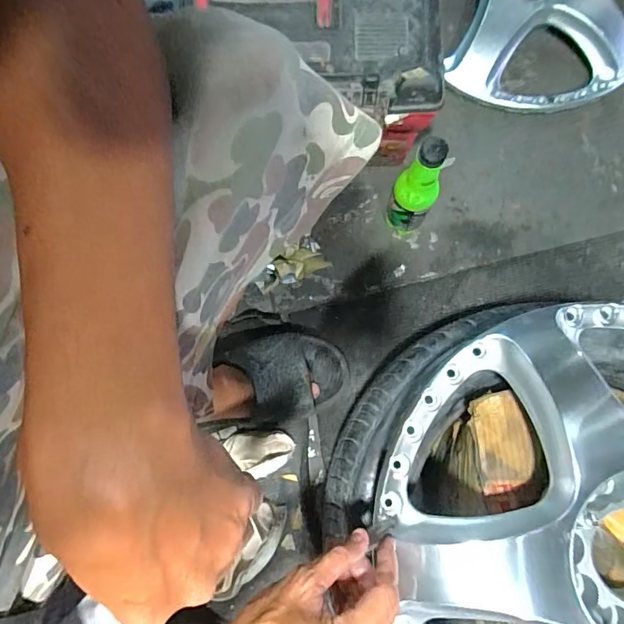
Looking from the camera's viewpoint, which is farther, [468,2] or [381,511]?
[468,2]

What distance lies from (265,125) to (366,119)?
85mm

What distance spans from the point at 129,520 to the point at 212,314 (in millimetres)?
148

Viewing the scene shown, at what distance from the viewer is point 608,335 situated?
49.4cm

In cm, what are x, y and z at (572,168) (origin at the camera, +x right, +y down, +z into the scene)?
(39.9, -22.0, 70.4)

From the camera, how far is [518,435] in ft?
1.48

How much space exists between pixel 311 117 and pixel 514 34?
598mm

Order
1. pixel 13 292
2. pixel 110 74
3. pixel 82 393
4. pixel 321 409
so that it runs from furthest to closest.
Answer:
pixel 321 409 → pixel 13 292 → pixel 110 74 → pixel 82 393

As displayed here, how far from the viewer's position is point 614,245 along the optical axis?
26.58 inches

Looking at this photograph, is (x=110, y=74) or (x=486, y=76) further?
(x=486, y=76)

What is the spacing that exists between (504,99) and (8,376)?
74.4cm

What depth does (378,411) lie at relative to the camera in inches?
19.61

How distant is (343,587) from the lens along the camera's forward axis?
37.6cm

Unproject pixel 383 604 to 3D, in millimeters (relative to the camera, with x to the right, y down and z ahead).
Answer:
(51, 207, 325)

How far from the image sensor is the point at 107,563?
0.549ft

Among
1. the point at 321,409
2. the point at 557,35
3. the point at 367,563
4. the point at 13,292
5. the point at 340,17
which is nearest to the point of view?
the point at 13,292

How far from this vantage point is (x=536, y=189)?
70.3 centimetres

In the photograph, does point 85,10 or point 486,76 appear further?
point 486,76

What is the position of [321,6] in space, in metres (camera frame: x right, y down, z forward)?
(0.011, -0.347, 0.523)

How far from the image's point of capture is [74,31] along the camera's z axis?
177mm

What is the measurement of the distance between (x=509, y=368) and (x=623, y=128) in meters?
0.52

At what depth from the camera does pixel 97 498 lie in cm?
15.3

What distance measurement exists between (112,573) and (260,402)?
396 millimetres
